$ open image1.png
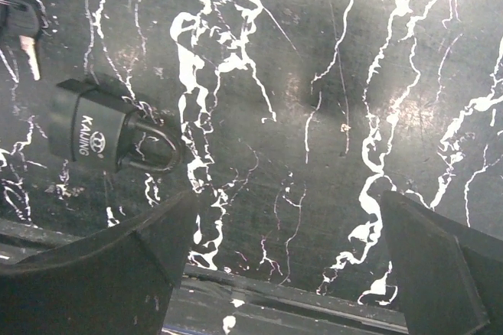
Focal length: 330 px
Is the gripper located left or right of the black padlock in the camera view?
right
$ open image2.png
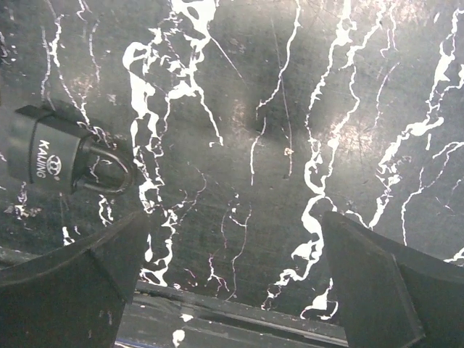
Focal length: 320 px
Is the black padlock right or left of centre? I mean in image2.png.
left
